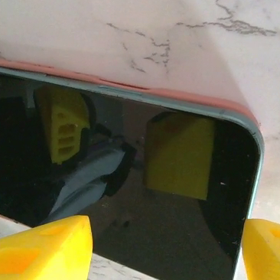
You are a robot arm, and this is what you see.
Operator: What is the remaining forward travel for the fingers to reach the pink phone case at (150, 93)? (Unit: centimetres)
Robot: 3.3 centimetres
